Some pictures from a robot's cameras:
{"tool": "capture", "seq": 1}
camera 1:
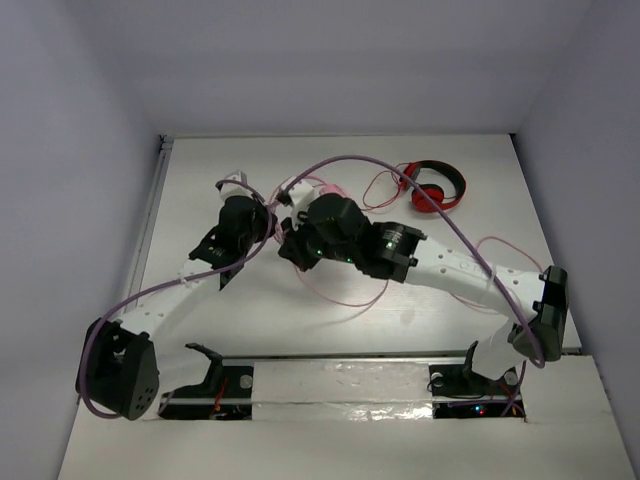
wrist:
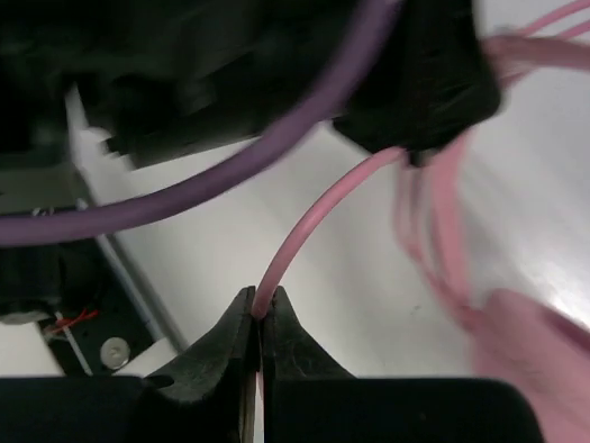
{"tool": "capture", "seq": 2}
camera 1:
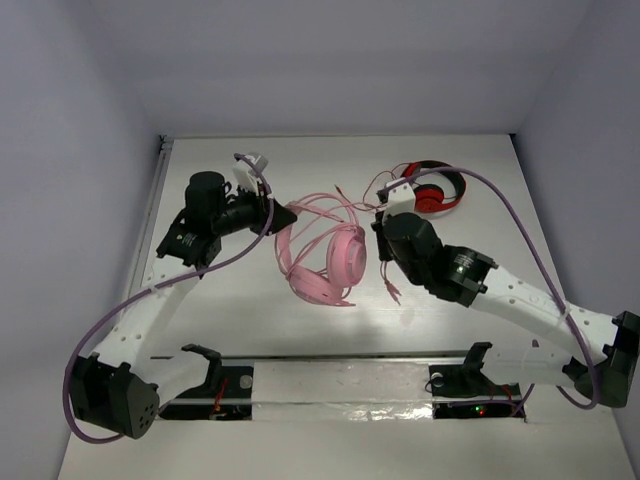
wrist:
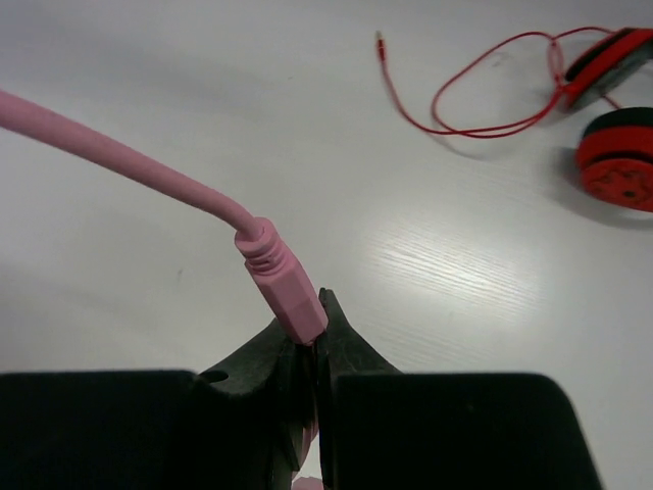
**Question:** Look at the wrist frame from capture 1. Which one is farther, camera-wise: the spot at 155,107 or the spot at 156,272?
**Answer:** the spot at 156,272

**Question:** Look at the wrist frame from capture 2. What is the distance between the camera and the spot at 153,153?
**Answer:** Approximately 403 mm.

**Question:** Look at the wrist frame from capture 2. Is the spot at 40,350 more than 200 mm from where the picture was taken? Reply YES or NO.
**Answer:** YES.

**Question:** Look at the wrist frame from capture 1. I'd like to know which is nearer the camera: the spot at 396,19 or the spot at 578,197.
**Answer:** The spot at 396,19, I think.

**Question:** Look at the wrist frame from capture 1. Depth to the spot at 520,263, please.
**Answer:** The depth is 374 mm.

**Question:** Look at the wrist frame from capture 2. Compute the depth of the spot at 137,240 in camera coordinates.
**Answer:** 382 mm.

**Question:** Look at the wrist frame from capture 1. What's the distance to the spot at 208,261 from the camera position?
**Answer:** 427 mm.

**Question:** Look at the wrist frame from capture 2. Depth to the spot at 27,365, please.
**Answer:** It's 357 mm away.

